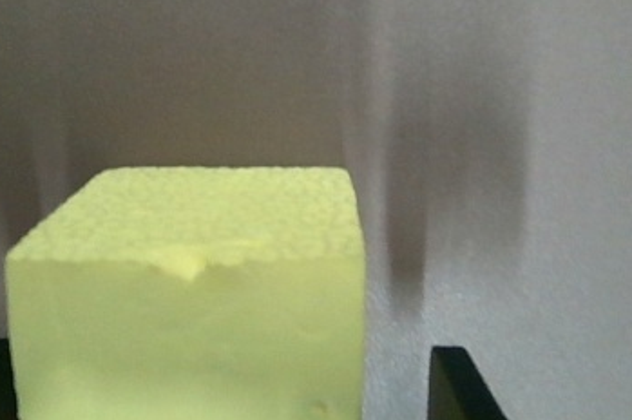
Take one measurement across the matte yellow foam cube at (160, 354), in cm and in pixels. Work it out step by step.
Actual span ≈ 5.4 cm
Edges: (11, 354), (363, 354)
Span in the image = 363 − 11 = 352 px
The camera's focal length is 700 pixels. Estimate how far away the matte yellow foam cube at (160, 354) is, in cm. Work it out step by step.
Distance = focal length × actual span / span in the image = 700 × 5.4 / 352 = 10.7 cm
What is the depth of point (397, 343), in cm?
17.4
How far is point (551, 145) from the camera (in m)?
0.164
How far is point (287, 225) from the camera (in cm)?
11.9
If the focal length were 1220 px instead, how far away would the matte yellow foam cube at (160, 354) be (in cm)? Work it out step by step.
Distance = focal length × actual span / span in the image = 1220 × 5.4 / 352 = 18.7 cm
